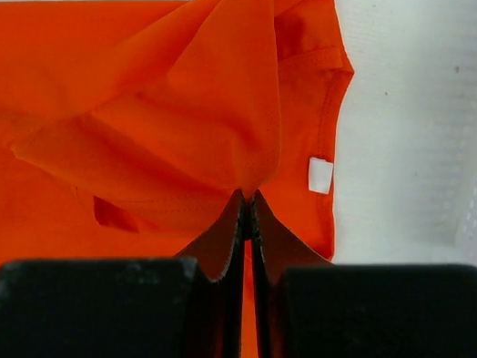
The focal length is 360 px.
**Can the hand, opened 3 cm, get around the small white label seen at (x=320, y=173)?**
yep

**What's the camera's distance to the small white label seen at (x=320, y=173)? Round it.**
Estimated at 27 cm.

